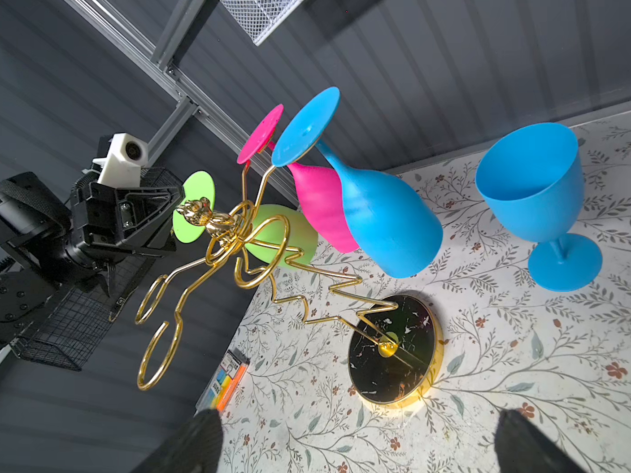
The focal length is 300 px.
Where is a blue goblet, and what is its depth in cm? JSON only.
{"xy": [528, 172], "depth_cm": 31.1}
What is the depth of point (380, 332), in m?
0.461
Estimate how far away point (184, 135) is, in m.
0.773
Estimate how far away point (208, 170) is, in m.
0.813
